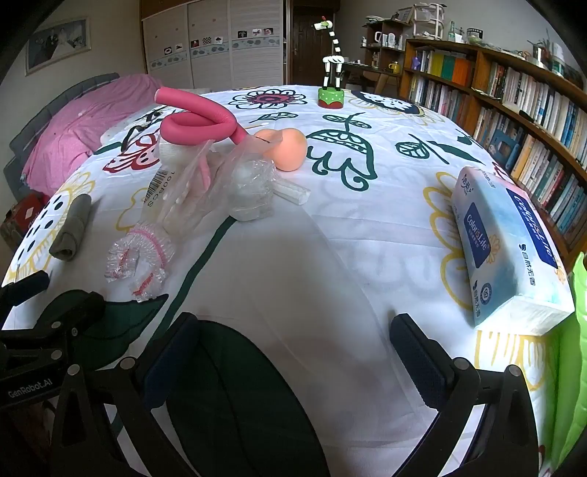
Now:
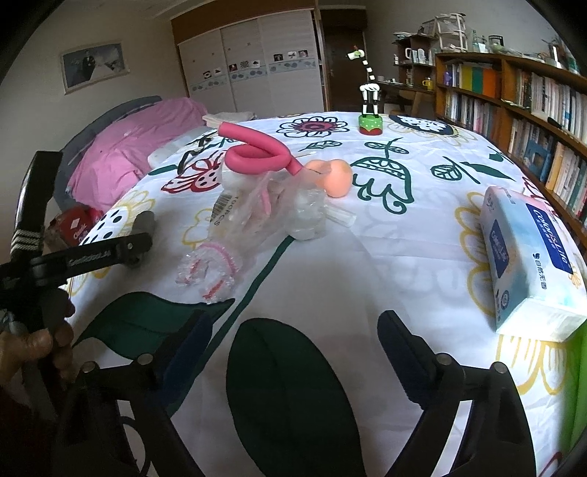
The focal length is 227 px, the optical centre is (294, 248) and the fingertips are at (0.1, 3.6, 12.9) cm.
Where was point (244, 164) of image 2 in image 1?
[181, 133]
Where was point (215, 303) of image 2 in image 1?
[146, 301]
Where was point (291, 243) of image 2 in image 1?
[232, 225]
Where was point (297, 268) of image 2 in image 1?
[239, 254]
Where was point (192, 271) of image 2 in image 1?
[121, 263]
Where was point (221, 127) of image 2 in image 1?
[161, 92]
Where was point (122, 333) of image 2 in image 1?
[59, 339]
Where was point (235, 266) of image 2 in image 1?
[166, 255]
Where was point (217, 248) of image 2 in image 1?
[145, 234]
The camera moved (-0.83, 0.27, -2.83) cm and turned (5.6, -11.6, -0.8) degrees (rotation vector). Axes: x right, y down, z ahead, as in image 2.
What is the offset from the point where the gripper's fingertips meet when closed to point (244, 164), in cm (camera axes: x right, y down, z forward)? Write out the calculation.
Match in image 1: (181, 133)
Lens distortion: too large to triangulate
Estimated depth: about 18.2 cm
Right of the camera: about -4.2 cm
Down from the camera: about -7.3 cm
From the fingertips = (right, down, depth) - fingertips = (-4.2, -7.3, 18.2) - (0.1, 3.6, 12.9) = (-4.3, -10.9, 5.3) cm
Would the fingertips close on that exact spot? no
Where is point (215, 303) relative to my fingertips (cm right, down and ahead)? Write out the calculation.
Match in image 1: (146, 301)
Lens distortion: too large to triangulate
Estimated depth: about 15.6 cm
Right of the camera: about -5.8 cm
Down from the camera: about 4.0 cm
From the fingertips = (right, down, depth) - fingertips = (-5.8, 4.0, 15.6) - (0.1, 3.6, 12.9) = (-5.9, 0.4, 2.7) cm
Would the fingertips close on that exact spot? no
